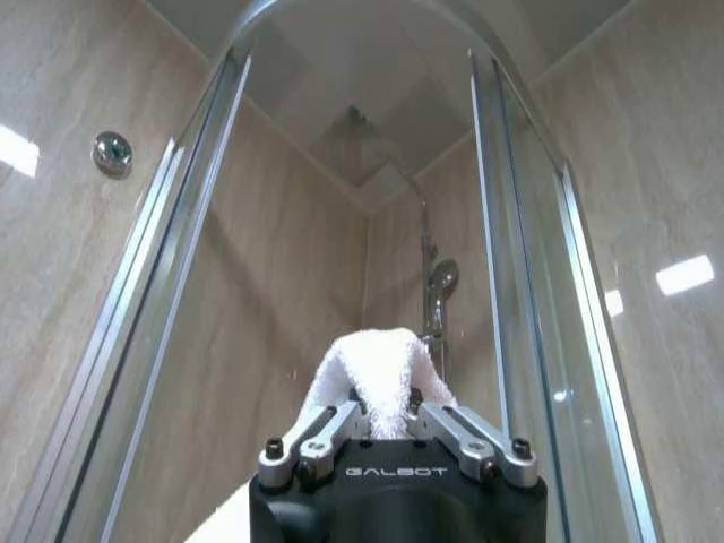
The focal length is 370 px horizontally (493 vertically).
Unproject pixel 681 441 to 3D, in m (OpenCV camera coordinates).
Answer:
(0.612, 0.242, 0.708)

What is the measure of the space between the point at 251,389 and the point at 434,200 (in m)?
0.841

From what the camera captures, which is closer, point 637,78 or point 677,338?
point 677,338

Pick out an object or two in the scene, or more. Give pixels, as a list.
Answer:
- cloth [378,379]

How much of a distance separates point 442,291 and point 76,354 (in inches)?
40.33

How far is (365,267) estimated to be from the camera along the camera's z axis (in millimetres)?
1638

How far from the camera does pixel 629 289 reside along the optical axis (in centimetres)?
86.6

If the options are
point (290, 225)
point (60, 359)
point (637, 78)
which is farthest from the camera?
point (290, 225)

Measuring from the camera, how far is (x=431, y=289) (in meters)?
1.287

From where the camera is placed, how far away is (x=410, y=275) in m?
1.414

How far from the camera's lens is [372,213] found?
170.3 centimetres

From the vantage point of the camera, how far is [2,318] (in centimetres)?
77.5

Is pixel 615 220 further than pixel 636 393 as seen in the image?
Yes

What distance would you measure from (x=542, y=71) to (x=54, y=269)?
1.455 meters

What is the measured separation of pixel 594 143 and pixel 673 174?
0.743ft

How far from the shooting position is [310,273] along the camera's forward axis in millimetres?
1403

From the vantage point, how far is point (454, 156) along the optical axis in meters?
1.415

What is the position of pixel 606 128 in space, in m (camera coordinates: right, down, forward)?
(0.696, -0.320, 1.054)
